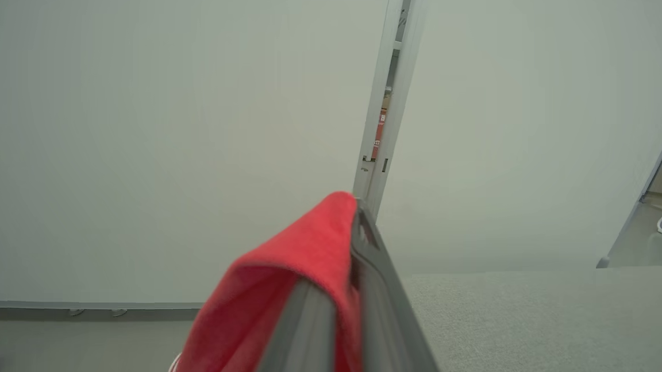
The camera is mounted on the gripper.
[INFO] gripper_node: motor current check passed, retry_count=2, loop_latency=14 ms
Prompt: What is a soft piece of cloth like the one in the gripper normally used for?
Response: It is normally used for wiping or drying things.

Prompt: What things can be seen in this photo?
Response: Red cloth, grey gripper, pale panels, narrow gap, speckled grey surface

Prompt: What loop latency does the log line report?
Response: The log line reports a loop latency of 14 ms.

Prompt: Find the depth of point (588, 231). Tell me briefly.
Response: Depth: 94.0cm.

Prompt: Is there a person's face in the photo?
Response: No, there isn't.

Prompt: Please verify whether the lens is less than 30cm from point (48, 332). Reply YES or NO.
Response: NO

